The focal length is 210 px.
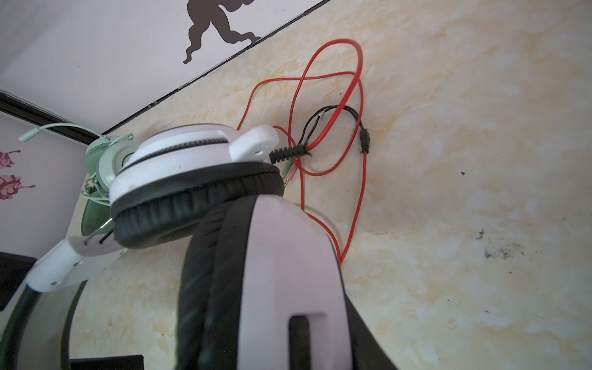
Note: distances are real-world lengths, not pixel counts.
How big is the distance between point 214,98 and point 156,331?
0.39 meters

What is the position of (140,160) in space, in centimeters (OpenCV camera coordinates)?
(-7.0, -0.6, 9.9)

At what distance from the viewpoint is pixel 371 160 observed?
9.66 inches

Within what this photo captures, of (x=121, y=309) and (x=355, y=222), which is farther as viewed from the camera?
(x=121, y=309)

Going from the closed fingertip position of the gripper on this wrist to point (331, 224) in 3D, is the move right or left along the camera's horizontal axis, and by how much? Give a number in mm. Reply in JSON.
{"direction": "right", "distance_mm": 53}

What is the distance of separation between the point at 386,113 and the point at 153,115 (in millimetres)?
553

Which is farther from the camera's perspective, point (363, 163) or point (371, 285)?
point (363, 163)

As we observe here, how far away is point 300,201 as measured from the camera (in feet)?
0.89

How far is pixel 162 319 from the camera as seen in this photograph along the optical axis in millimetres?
310

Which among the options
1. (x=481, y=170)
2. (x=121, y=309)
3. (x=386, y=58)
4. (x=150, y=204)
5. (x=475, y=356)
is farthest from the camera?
(x=121, y=309)

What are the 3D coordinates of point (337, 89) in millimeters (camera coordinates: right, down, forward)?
(73, -116, 300)

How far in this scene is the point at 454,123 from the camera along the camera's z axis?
0.716ft

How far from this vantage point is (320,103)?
0.31m

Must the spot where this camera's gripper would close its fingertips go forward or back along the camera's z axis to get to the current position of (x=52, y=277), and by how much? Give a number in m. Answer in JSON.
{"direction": "forward", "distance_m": 0.029}

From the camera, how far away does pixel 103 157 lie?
35.3cm

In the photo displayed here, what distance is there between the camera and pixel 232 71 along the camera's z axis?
437 millimetres

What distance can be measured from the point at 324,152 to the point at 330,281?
221 mm

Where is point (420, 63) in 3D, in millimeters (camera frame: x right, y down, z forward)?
(165, -129, 257)

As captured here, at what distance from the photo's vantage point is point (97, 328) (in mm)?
369

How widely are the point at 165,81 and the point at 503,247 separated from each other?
68.5 cm

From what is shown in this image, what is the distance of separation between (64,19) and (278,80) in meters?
0.45

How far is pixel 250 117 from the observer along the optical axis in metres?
0.37

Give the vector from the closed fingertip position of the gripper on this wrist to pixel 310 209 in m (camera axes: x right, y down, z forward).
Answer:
(0.030, -0.010, 0.166)

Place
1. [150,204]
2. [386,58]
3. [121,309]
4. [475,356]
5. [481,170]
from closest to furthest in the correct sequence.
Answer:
[150,204]
[475,356]
[481,170]
[386,58]
[121,309]

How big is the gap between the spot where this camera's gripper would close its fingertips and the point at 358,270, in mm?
148

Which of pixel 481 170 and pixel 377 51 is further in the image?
pixel 377 51

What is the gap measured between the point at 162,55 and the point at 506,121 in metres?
0.62
